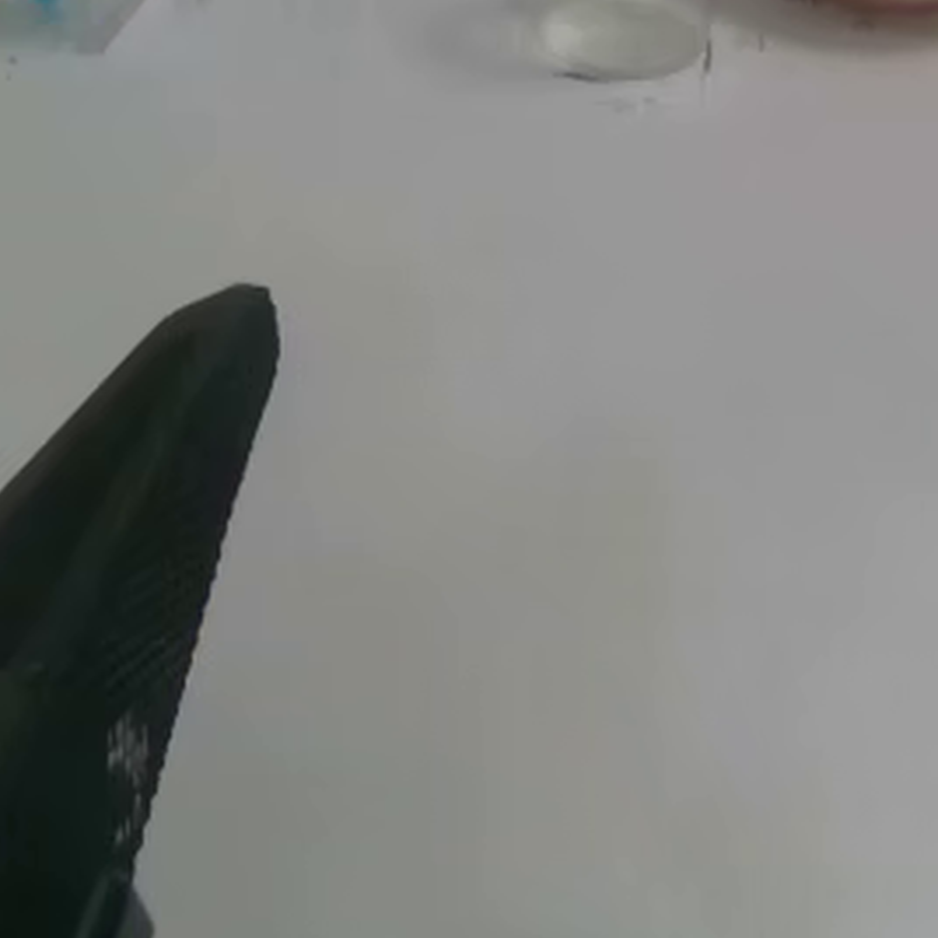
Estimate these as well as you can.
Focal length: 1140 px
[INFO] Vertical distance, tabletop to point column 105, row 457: 14.6 centimetres.
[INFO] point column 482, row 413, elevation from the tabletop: 0.0 centimetres.
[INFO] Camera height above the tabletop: 21.6 centimetres.
